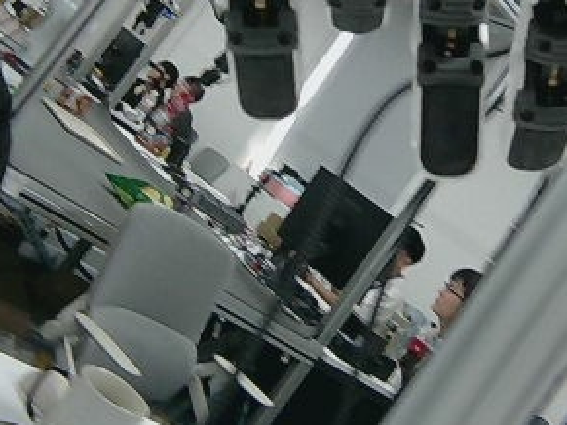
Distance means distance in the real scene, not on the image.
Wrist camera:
Point 538,137 and point 121,260 sit about 1903 mm from each other.
Point 449,153 and point 279,8 sit about 63 mm from each other.
Point 423,22 and point 205,283 sit about 2123 mm from each other.
The estimated depth of point 205,283 from the camera is 2306 mm.
The camera sees point 121,260 at a depth of 2082 mm.
Point 423,22 sits 206 mm from the camera.
